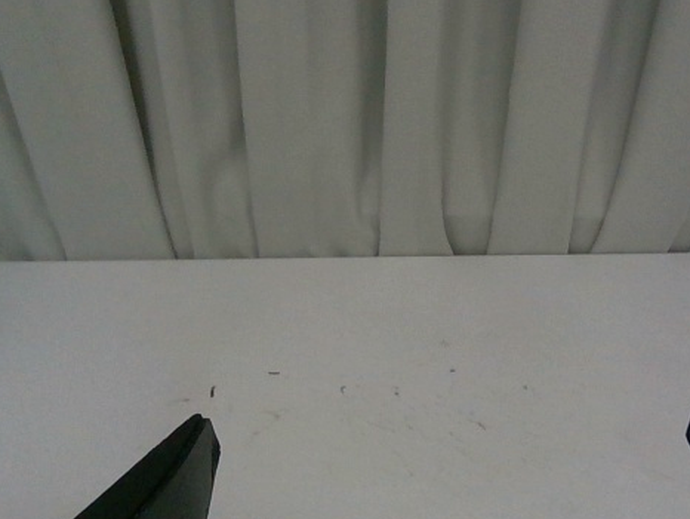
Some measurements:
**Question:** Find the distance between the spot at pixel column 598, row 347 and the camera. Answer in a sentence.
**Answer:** Its depth is about 0.529 metres.

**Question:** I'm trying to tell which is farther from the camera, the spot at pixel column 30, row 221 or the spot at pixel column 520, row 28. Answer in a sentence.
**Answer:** The spot at pixel column 30, row 221 is farther.

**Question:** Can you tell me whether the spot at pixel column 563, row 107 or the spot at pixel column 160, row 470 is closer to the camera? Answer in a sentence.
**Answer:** The spot at pixel column 160, row 470 is closer.

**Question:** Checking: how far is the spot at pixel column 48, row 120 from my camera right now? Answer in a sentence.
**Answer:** It's roughly 0.581 metres from the lens.

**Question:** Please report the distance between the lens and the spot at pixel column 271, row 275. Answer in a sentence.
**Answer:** I'd say 0.675 metres.

